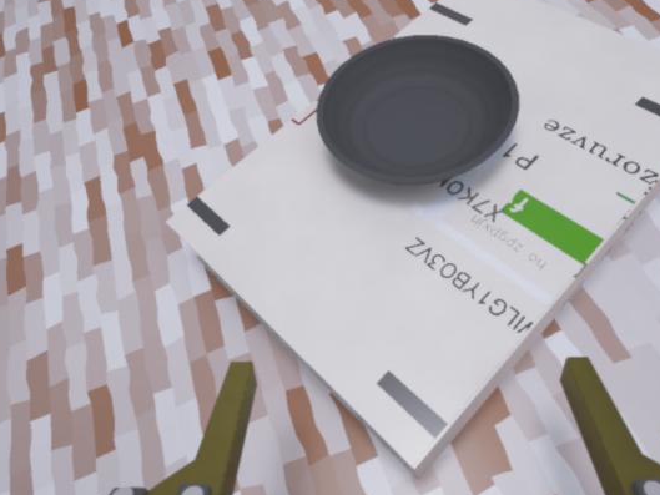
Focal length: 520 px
(1) Is the point at (223, 266) less than 40 cm away from where the picture was taken? True or false?
Solution: true
(2) Is the point at (600, 96) less than 40 cm away from where the picture was taken? True or false?
Solution: true
(3) Is the book @ (462, 245) less than 40 cm away from where the picture was taken? True or false?
Solution: true
(4) Is the bowl @ (417, 109) less than 11 cm away from where the picture was taken? True or false?
Solution: false
